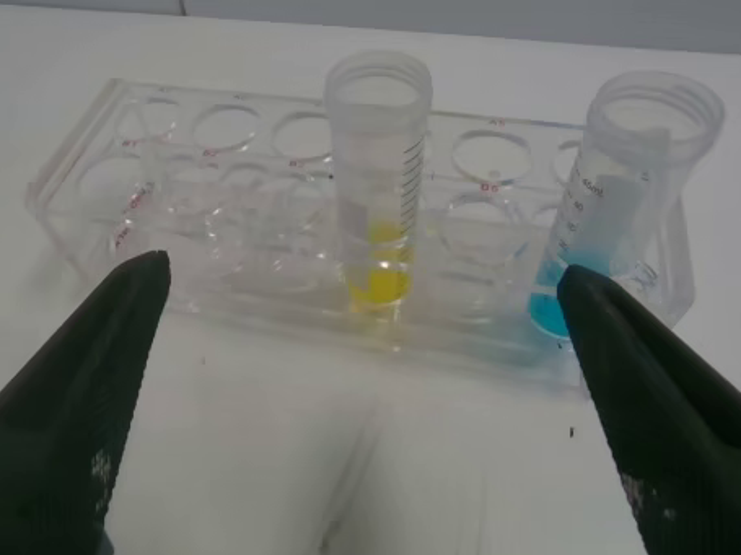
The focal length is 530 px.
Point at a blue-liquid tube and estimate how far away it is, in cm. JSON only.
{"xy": [657, 113], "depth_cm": 13.8}
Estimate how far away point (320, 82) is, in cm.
35.3
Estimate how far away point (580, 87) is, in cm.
33.0
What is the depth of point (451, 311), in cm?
23.9
